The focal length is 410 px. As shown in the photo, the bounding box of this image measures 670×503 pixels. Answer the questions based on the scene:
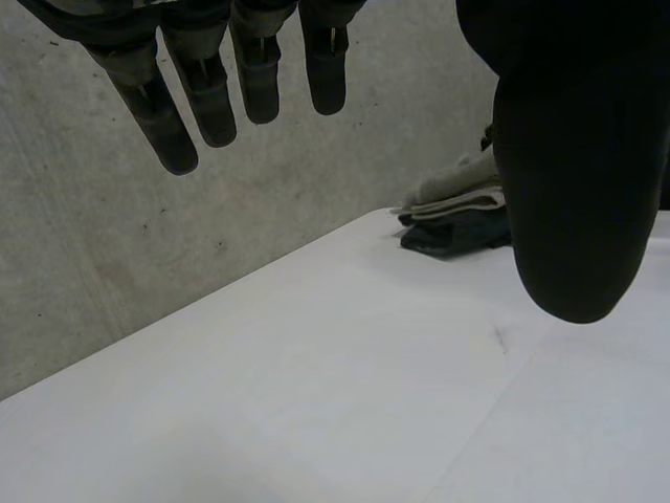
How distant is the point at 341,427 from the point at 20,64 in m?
0.600

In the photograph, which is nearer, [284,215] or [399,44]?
[284,215]

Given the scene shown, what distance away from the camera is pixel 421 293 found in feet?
1.807

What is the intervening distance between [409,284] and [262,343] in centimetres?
22.0

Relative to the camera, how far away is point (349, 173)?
0.961 meters

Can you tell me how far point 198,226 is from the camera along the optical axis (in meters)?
0.721

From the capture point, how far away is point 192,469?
0.349m

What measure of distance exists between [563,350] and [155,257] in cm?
59.5

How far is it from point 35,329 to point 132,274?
147 mm

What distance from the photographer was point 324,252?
2.672 feet

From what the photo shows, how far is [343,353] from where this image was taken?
0.462m

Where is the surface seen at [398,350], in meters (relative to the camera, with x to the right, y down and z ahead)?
(0.067, 0.103, 0.445)

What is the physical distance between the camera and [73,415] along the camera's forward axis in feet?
1.556

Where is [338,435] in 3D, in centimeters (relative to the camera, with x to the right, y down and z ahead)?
(0.2, 15.3, 34.8)

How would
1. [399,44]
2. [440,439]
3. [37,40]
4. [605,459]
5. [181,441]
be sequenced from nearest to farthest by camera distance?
[605,459]
[440,439]
[181,441]
[37,40]
[399,44]

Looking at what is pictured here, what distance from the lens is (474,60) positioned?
1294 mm

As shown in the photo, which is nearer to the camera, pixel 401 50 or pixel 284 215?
pixel 284 215

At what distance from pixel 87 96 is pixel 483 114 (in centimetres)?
117.8

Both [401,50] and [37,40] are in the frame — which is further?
[401,50]

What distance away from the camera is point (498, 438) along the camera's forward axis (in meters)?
0.308

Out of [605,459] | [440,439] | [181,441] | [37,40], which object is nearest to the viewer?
[605,459]

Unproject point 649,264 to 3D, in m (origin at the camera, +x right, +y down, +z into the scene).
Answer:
(0.380, 0.012, 0.494)

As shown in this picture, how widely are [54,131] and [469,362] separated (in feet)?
1.997
